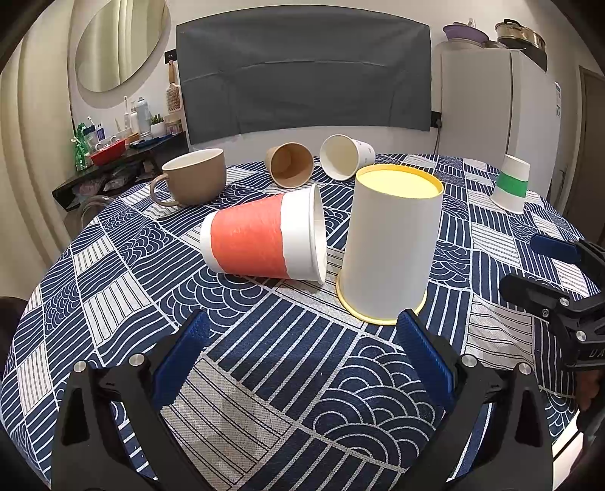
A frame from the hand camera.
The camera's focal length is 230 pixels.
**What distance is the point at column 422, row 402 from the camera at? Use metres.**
0.099 m

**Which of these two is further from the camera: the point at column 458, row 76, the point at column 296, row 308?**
the point at column 458, row 76

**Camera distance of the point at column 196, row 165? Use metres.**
0.274 m

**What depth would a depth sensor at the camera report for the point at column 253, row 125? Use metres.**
0.878 m

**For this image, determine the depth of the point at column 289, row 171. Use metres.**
0.373 m

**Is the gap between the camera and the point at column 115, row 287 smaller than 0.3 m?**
yes

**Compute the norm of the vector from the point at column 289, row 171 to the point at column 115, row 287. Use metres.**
0.307 m

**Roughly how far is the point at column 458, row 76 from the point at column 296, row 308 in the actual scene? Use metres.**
1.237 m

